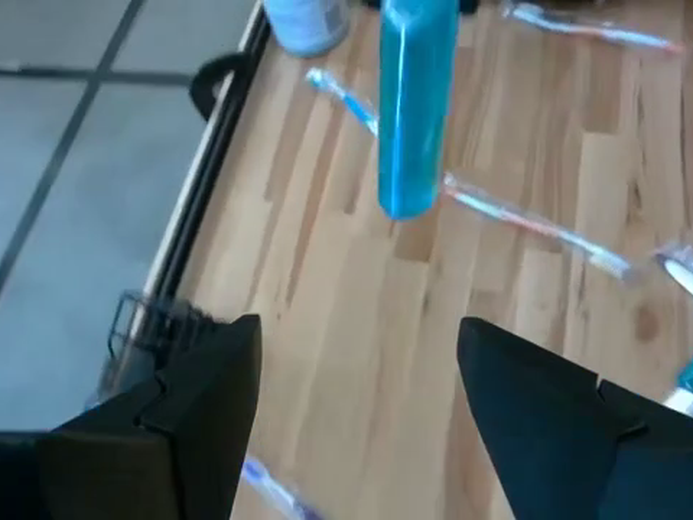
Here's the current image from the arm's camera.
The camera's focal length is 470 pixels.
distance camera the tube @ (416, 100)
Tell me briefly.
Close to 139 mm.

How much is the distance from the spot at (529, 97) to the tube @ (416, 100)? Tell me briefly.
About 469 mm, straight-line.

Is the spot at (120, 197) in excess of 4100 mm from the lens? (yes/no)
no

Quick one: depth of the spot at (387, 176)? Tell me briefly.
159 mm from the camera.

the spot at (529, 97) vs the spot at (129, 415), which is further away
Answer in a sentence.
The spot at (529, 97) is farther.

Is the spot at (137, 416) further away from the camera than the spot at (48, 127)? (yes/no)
no

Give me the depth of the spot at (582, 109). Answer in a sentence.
The depth is 528 mm.

